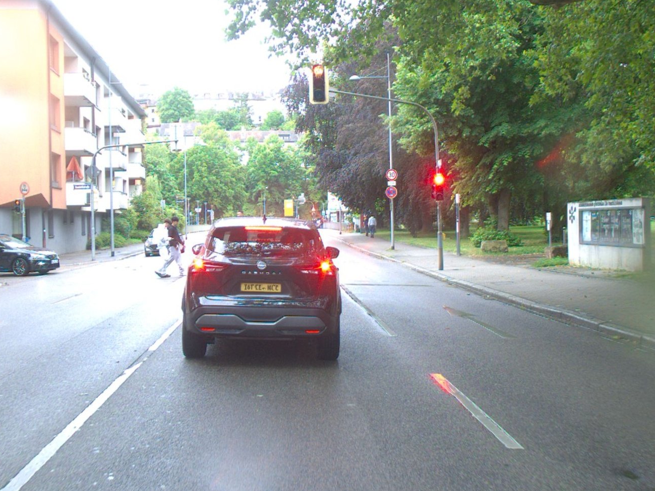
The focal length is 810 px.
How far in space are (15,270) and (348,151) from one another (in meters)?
38.1

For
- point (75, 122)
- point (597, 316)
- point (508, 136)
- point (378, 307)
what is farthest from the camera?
point (75, 122)

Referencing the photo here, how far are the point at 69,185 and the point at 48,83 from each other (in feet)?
20.1

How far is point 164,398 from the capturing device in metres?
7.18

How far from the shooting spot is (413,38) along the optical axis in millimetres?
16037

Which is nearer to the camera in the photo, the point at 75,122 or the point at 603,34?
the point at 603,34

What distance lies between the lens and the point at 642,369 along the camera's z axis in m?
9.30

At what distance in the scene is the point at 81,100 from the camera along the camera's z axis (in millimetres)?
44124

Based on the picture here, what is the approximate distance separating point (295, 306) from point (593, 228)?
56.1ft

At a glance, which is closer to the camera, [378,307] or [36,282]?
[378,307]

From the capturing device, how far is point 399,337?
450 inches

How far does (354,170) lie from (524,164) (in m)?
21.4

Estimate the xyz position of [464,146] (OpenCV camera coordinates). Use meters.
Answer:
(6.63, -4.59, 39.72)

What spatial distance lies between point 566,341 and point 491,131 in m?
26.9

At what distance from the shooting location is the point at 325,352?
8908mm

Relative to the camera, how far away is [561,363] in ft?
31.0

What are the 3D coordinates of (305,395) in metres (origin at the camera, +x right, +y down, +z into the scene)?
(-0.21, 1.35, 7.71)

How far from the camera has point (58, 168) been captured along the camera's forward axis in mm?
41409

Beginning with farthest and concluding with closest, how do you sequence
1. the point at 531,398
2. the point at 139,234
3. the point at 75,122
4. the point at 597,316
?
the point at 139,234, the point at 75,122, the point at 597,316, the point at 531,398

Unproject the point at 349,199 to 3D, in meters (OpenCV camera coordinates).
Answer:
(1.72, -3.48, 64.87)

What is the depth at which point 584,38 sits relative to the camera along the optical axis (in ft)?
72.7

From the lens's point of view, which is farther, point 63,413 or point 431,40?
point 431,40

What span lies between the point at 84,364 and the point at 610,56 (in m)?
13.4
